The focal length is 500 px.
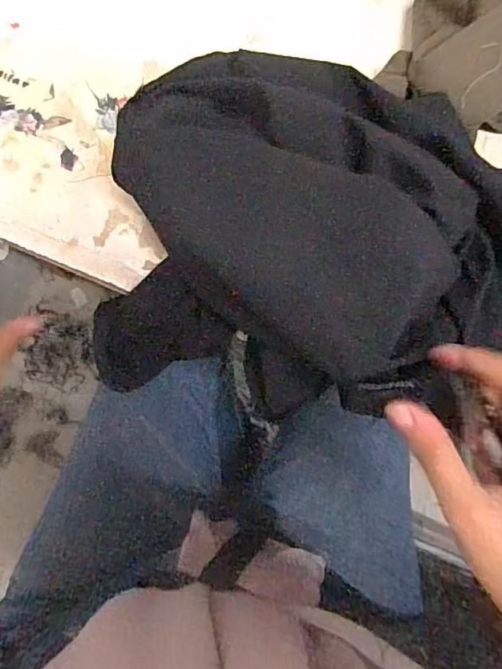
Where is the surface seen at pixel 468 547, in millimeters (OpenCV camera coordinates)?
(100, 96, 270)

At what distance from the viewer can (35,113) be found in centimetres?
41.5

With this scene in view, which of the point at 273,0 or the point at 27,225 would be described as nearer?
the point at 27,225

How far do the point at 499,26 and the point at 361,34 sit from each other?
0.401ft

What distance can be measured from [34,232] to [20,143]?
91 millimetres

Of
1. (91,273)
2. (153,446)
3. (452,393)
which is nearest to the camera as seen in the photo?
(452,393)

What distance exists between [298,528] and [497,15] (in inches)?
19.12

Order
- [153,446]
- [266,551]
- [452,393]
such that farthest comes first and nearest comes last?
[153,446] → [266,551] → [452,393]

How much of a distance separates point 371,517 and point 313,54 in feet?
1.476

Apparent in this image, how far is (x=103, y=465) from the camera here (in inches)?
20.33

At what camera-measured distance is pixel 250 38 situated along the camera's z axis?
449mm

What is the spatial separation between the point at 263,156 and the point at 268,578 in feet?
1.130

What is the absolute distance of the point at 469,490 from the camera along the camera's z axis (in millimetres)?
268

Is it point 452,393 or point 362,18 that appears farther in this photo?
point 362,18

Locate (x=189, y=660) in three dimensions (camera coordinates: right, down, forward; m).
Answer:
(-0.033, 0.153, 0.267)

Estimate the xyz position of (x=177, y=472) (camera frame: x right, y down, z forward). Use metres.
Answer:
(-0.081, 0.138, 0.543)

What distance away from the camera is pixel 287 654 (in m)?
0.307

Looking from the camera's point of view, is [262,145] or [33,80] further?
[33,80]

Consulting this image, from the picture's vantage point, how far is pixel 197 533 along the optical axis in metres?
0.467

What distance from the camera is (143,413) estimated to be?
538 millimetres

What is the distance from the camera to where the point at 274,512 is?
1.788ft

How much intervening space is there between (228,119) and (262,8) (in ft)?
0.641

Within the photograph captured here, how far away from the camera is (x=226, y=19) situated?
1.476 feet
